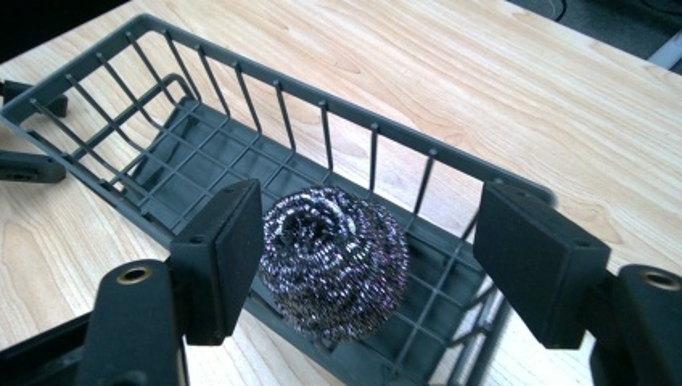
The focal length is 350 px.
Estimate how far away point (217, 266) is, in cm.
6.8
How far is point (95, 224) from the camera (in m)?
0.25
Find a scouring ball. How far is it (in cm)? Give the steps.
Location: (335, 259)
Opposite edges: (326, 337), (342, 190)
Size in pixels = sqrt((342 - 326)^2 + (337 - 190)^2) = 148 px
Real size ≈ 5.4 cm
Distance from the camera = focal length * real size / size in pixels = 350 * 5.4 / 148 = 12.8 cm
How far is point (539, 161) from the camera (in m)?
0.25
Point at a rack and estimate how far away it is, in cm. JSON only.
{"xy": [193, 151], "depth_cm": 22.5}
